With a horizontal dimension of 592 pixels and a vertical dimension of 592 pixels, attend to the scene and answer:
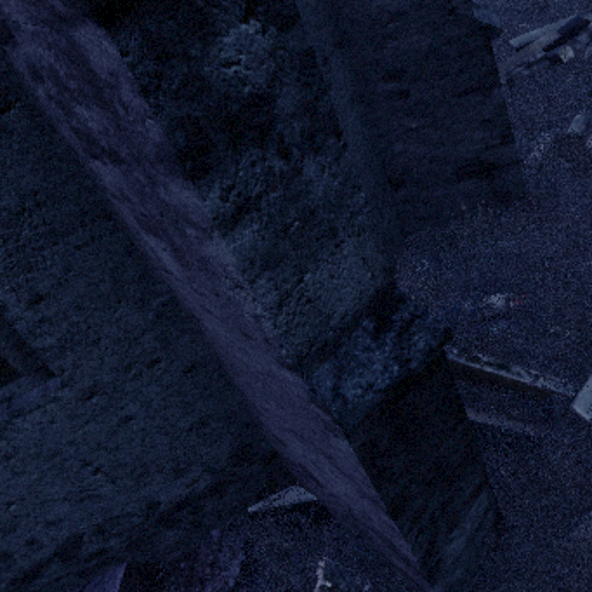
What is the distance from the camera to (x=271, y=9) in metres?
1.69

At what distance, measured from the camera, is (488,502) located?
3.39 metres

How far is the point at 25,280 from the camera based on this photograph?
2.75 metres

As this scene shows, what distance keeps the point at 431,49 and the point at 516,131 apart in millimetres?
2680

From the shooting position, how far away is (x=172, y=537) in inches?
167

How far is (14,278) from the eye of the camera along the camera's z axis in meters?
2.73

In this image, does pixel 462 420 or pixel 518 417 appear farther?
pixel 518 417

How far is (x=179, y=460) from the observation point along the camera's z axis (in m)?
3.83

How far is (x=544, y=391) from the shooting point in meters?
4.13

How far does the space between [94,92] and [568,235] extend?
183 inches

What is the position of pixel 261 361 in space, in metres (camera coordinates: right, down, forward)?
(-0.16, 0.28, 2.59)

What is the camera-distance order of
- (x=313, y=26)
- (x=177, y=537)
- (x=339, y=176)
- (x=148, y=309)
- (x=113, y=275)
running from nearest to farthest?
(x=339, y=176) < (x=113, y=275) < (x=148, y=309) < (x=313, y=26) < (x=177, y=537)

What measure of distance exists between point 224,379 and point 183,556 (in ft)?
5.38

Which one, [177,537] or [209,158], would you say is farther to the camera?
[177,537]

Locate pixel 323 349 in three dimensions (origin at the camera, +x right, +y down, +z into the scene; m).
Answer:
(0.11, 0.20, 2.31)

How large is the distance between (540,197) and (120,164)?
4887 millimetres

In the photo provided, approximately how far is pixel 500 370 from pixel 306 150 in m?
2.89

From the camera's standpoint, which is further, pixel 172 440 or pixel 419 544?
pixel 172 440

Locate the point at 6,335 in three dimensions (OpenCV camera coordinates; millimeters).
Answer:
(-1559, 192, 3023)

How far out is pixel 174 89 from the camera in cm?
158

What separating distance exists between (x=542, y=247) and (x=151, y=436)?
3.76 m

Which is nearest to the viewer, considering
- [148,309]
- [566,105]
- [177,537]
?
[148,309]

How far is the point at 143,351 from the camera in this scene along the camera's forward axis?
3231mm
